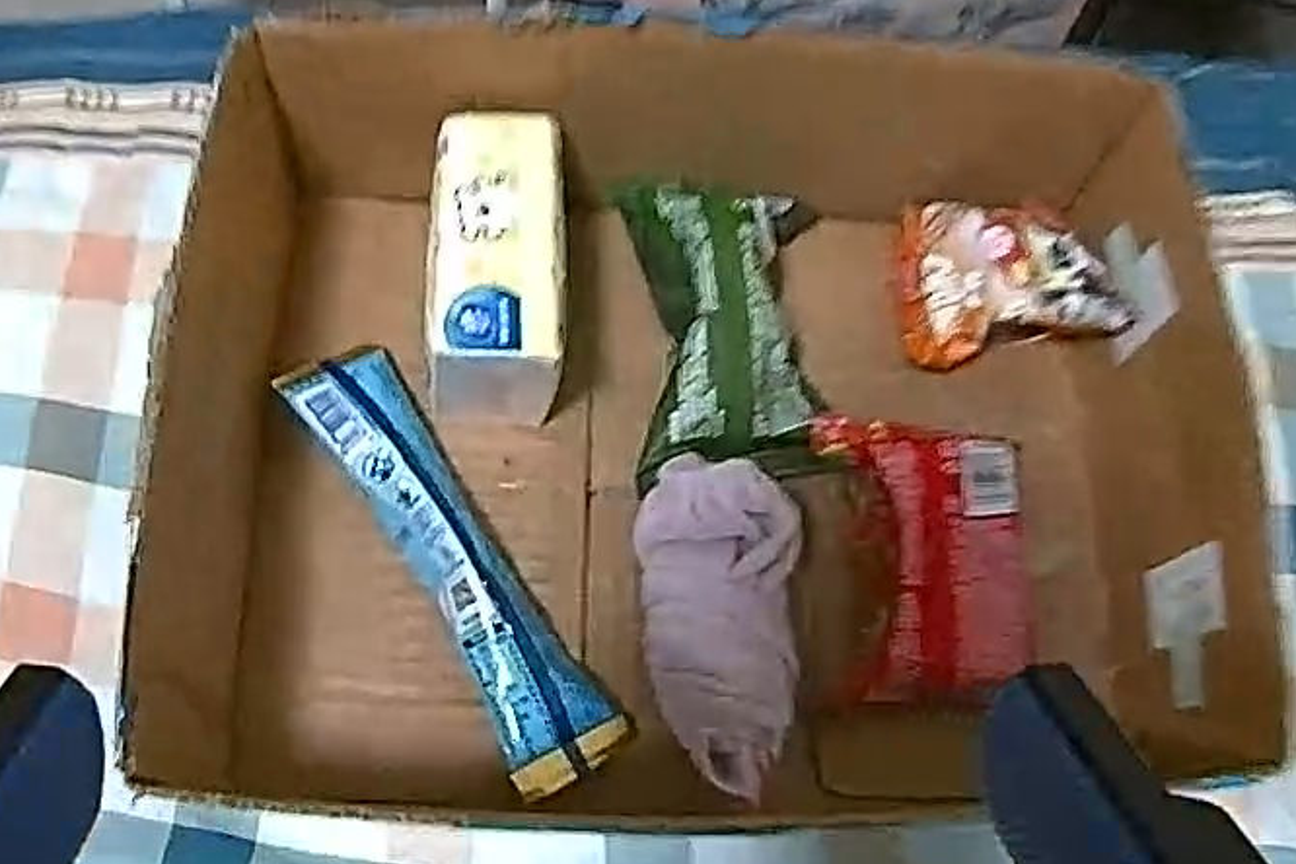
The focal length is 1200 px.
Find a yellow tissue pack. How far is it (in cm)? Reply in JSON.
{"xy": [501, 263], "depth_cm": 39.4}
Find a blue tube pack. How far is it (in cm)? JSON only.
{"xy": [448, 565], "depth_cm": 38.9}
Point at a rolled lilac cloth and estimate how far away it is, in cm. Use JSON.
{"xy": [724, 590], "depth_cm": 37.4}
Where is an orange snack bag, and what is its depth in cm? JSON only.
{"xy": [1005, 279], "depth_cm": 41.2}
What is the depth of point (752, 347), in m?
0.410
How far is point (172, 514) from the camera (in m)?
0.334
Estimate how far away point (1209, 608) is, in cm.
34.3
